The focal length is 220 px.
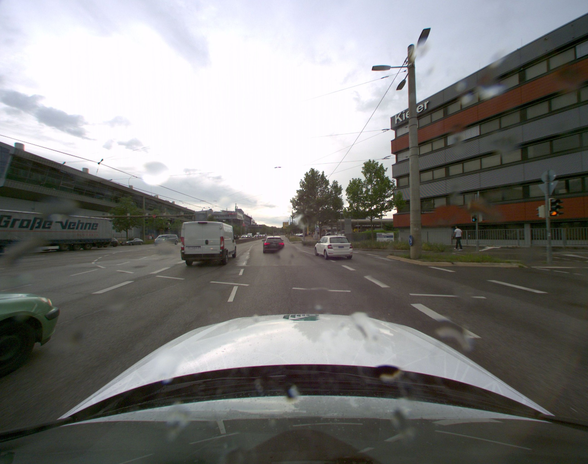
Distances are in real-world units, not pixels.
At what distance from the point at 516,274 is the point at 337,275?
611 cm

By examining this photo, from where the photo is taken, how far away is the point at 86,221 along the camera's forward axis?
2716cm

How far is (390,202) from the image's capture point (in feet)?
71.6

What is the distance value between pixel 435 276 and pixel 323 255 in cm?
866

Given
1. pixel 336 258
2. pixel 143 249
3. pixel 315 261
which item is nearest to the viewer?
pixel 315 261

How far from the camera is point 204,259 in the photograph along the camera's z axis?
404 inches

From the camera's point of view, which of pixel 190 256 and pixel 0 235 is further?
pixel 0 235

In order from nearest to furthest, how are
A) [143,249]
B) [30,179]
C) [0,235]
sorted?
[0,235], [143,249], [30,179]

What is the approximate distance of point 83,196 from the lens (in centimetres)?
5021

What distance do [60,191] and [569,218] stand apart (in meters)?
76.8

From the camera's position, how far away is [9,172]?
117ft

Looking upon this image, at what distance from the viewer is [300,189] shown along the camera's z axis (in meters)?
31.1

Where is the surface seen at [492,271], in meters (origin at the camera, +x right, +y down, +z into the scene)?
(7.46, 1.54, 8.44)

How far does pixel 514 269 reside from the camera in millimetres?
9134

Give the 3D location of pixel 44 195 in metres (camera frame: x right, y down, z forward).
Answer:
(-48.25, -6.59, 41.86)

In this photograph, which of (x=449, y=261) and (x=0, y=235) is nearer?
(x=449, y=261)

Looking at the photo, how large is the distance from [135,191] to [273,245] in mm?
71353

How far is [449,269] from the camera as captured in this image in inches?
351

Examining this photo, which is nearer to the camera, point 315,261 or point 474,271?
point 474,271

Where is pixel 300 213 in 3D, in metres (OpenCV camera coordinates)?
(0.40, -2.43, 32.36)

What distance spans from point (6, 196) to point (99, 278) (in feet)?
176

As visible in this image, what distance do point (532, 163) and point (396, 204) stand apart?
48.4 ft

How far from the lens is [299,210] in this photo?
31.0 m
